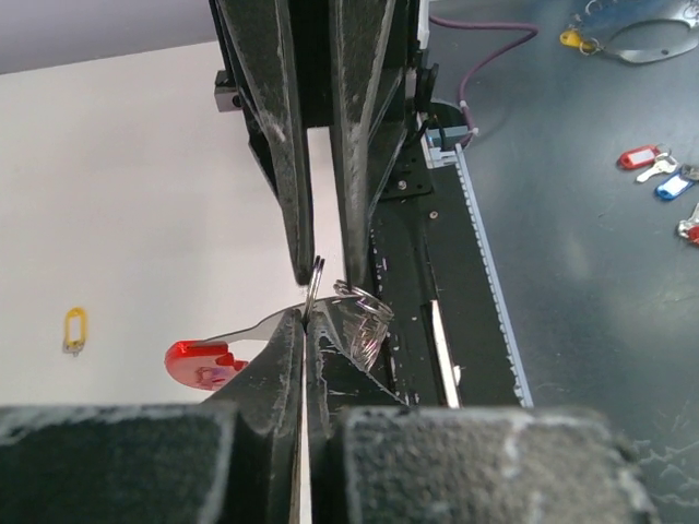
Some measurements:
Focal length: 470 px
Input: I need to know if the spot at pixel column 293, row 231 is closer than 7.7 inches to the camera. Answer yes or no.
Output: yes
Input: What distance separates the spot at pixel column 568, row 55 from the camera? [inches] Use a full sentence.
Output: In camera coordinates, the spot at pixel column 568, row 55 has a depth of 26.4 inches.
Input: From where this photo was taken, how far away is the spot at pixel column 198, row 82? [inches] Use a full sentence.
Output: The estimated depth of the spot at pixel column 198, row 82 from the camera is 27.1 inches.
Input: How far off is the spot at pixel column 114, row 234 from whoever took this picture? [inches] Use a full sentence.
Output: In this image, the depth of the spot at pixel column 114, row 234 is roughly 22.7 inches.
